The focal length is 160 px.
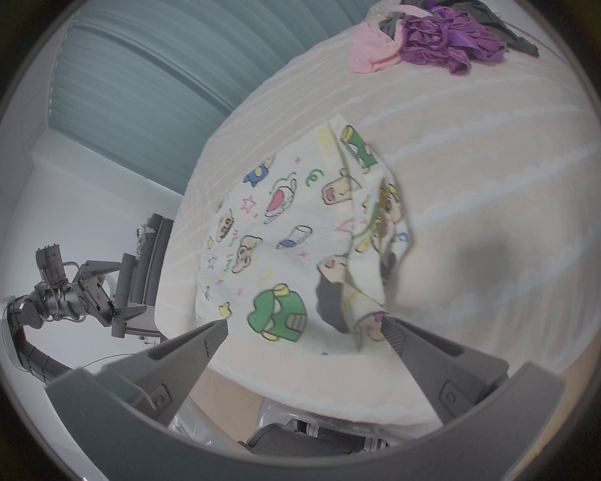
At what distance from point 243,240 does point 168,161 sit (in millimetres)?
2231

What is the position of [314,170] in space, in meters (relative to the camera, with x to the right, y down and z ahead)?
(0.016, -0.075, 0.164)

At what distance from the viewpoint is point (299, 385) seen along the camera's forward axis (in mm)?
130

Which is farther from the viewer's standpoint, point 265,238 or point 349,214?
point 265,238

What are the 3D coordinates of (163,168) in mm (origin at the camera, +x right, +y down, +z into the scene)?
(-1729, -929, 1574)

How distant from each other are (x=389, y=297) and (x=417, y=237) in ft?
0.176

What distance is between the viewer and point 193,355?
0.178 ft

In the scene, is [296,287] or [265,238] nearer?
[296,287]

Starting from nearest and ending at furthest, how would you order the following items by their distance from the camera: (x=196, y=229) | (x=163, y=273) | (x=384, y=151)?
(x=384, y=151) < (x=196, y=229) < (x=163, y=273)

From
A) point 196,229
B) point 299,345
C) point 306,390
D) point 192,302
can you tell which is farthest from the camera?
point 196,229

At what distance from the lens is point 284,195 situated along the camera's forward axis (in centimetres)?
18.8

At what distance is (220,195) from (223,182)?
5.3 centimetres

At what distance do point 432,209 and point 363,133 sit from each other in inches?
5.32

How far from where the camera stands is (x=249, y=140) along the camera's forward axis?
42.5cm

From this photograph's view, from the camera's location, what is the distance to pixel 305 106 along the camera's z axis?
0.297 metres

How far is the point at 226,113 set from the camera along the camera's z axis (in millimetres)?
1185

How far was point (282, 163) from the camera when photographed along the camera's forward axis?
0.185 metres

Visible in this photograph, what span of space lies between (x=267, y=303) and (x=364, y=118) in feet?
0.849

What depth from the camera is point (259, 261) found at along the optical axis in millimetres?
148

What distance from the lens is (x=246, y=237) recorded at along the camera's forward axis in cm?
19.2

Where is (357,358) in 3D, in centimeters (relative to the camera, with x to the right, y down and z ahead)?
(4.7, 9.6, 11.1)

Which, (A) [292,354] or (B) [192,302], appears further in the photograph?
(B) [192,302]

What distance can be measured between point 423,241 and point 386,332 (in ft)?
0.252
